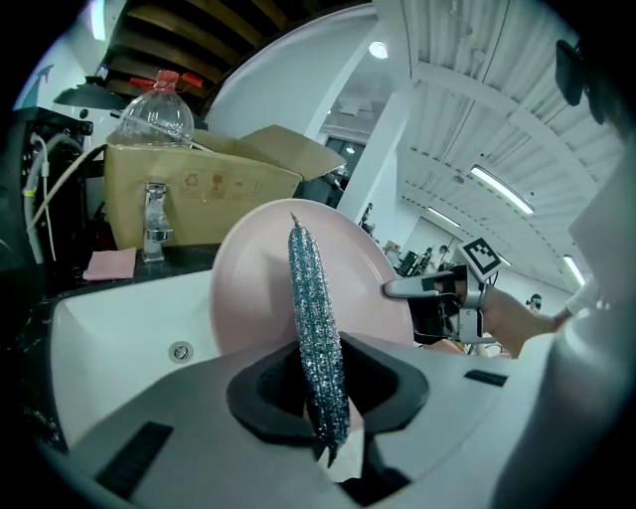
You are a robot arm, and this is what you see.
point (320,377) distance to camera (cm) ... 7
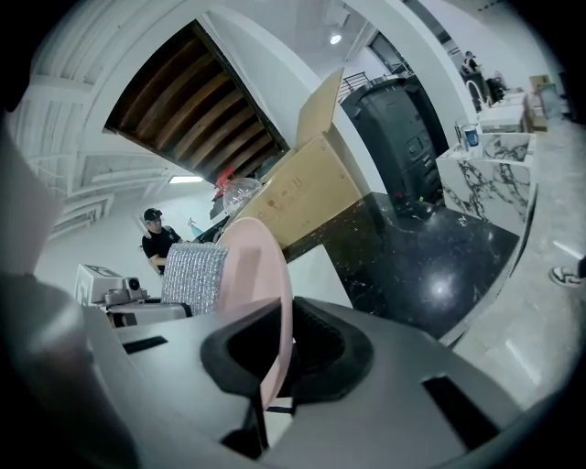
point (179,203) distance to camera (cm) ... 264
